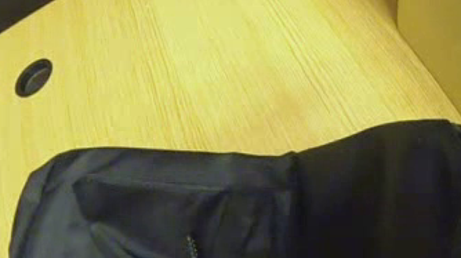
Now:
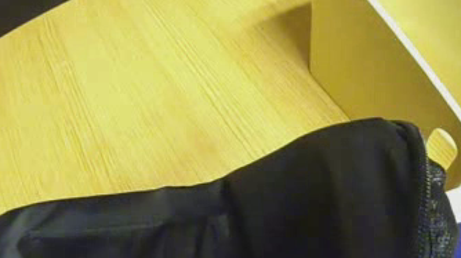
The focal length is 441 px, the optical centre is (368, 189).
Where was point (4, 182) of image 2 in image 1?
[76, 121]
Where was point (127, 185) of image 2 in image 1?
[197, 132]
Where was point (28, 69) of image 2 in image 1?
[108, 15]
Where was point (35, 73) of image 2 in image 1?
[114, 19]
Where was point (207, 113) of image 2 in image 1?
[289, 64]
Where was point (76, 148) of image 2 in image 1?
[149, 92]
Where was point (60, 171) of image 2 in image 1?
[129, 114]
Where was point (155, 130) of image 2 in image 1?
[232, 78]
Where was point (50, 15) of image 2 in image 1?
out of view
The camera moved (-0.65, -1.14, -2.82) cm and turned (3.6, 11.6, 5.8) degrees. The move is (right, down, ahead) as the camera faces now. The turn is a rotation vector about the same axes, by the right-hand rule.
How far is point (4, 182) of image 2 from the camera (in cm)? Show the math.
Match in image 1: (76, 121)
Lens distortion: too large to triangulate
Depth ~ 31.0 cm
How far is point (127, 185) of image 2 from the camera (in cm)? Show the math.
Match in image 1: (197, 132)
Lens distortion: too large to triangulate
Depth ~ 34.3 cm
